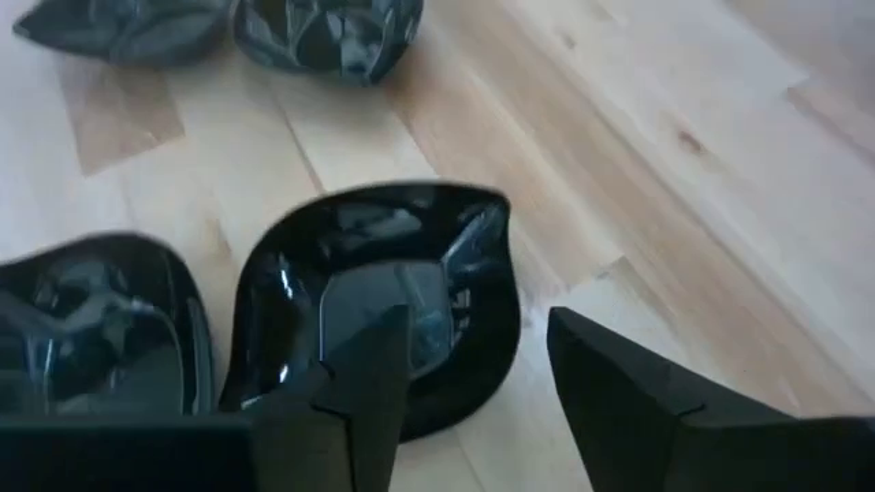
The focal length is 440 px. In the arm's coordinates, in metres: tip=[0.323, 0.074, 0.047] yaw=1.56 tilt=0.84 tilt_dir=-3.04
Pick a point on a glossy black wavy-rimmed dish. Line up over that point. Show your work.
Glossy black wavy-rimmed dish: at (390, 245)
Where the gripper would land: (485, 353)
Offset right in the picture ≈ -0.029 m
Offset up in the picture ≈ 0.033 m
Picture right, in the arm's axes = (cos(yaw), sin(yaw)) = (cos(1.56), sin(1.56)) = (0.011, 1.000)
Picture up, in the arm's axes = (-sin(yaw), cos(yaw)) = (-1.000, 0.011)
Move = offset right × picture right + offset up × picture up = -0.029 × (0.011, 1.000) + 0.033 × (-1.000, 0.011) = (-0.033, -0.029) m
Goal = tip + move = (0.323, 0.074) + (-0.033, -0.029) = (0.290, 0.045) m
Length of the move = √((-0.033)² + (-0.029)²) = 0.044 m
Already lined up (within 0.02 m)? 0.044 ≥ 0.02, so no
